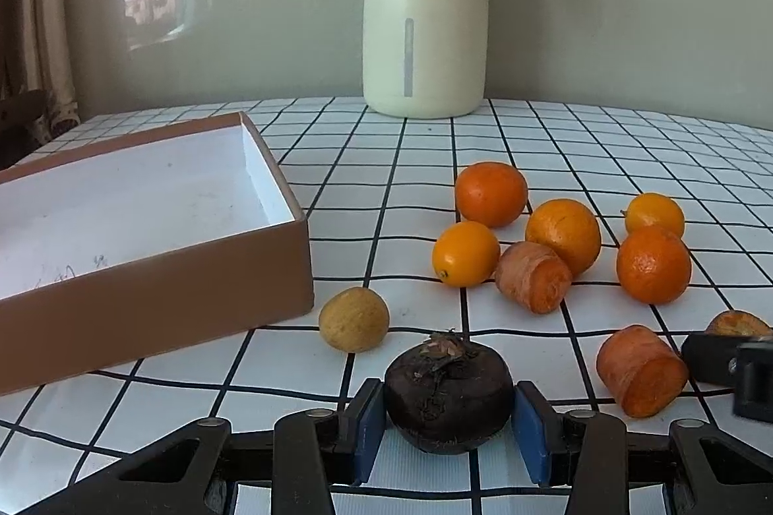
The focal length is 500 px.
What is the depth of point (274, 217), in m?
0.27
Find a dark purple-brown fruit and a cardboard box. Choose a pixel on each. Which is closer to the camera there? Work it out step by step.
Dark purple-brown fruit: at (448, 390), depth ≈ 13.6 cm
Cardboard box: at (129, 248), depth ≈ 25.0 cm
Compare the depths: 13.6 < 25.0
Closer to the camera: dark purple-brown fruit
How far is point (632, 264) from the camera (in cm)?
22.2
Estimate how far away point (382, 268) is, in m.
0.25
